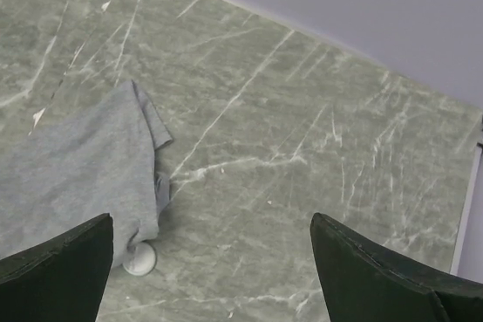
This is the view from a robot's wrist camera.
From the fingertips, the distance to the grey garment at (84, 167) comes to 35 cm.
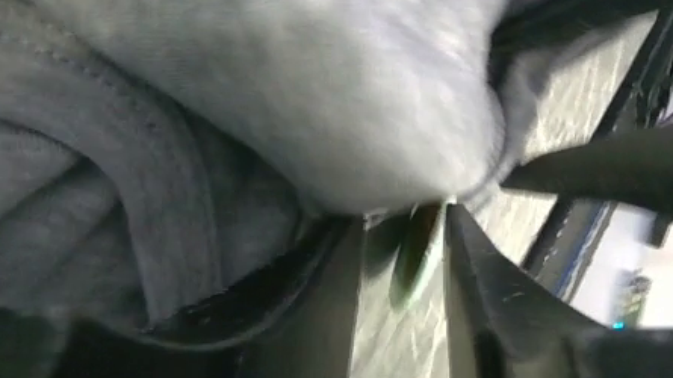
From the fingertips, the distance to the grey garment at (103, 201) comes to 7 cm.
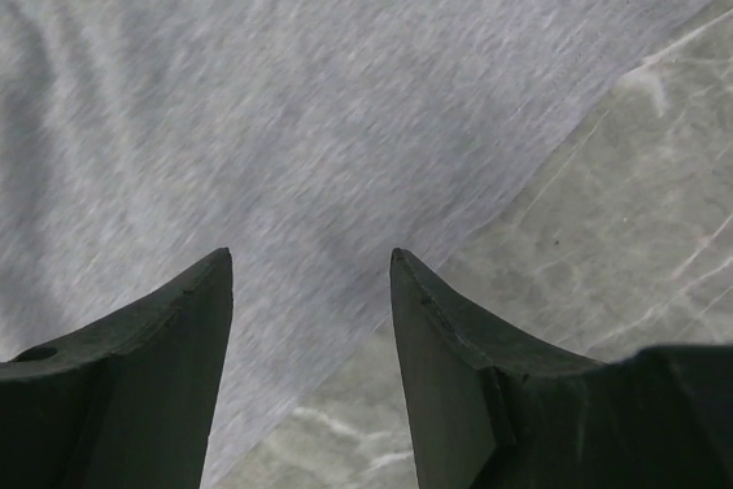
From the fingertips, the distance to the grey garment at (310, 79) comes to 7 cm.
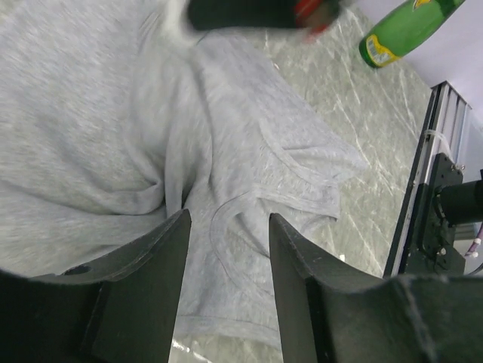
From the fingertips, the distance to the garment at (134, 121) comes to 18 cm.
